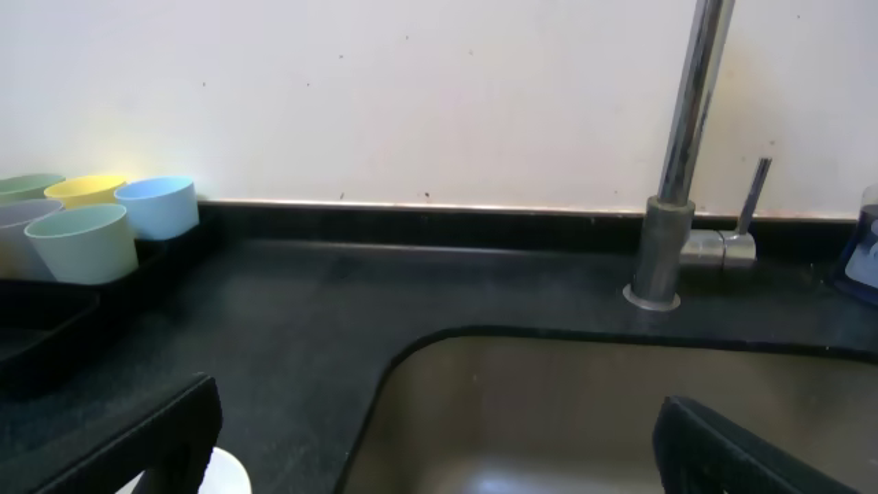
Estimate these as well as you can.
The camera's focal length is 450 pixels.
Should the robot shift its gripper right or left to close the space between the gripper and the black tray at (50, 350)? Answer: Left
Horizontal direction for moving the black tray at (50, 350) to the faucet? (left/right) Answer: Right
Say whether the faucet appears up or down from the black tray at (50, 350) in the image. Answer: Up
